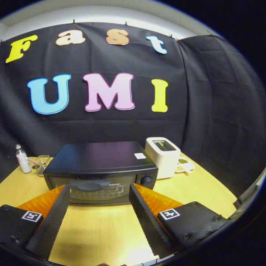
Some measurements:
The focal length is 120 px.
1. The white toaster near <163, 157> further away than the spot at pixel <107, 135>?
no
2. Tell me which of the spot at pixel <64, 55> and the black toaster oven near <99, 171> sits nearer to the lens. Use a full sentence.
In the comparison between the spot at pixel <64, 55> and the black toaster oven near <99, 171>, the closer to the camera is the black toaster oven near <99, 171>.
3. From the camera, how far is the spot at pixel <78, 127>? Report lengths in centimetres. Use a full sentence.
The depth of the spot at pixel <78, 127> is 77.2 cm.
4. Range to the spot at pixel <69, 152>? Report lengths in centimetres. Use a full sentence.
From the lens, the spot at pixel <69, 152> is about 37.8 cm away.
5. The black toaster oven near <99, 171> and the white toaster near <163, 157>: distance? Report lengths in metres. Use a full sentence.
The white toaster near <163, 157> lies at a distance from the black toaster oven near <99, 171> of about 0.303 m.
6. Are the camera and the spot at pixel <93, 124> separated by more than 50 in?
no
